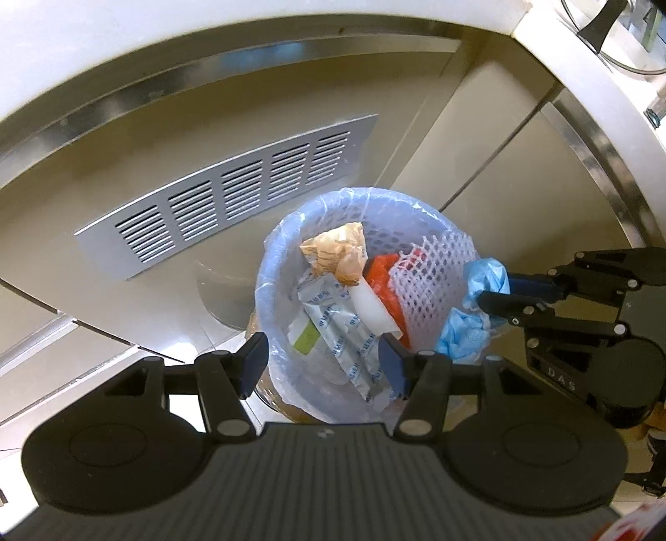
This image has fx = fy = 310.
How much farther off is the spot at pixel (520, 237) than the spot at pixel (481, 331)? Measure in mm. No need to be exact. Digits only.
80
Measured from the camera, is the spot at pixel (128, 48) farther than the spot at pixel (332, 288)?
No
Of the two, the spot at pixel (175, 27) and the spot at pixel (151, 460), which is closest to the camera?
spot at pixel (151, 460)
